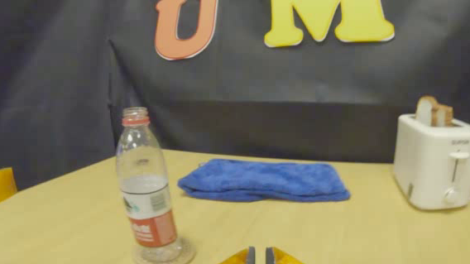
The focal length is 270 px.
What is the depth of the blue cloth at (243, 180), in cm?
58.2
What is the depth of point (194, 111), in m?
0.870
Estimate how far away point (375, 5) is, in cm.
57.2
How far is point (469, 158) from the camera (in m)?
0.344
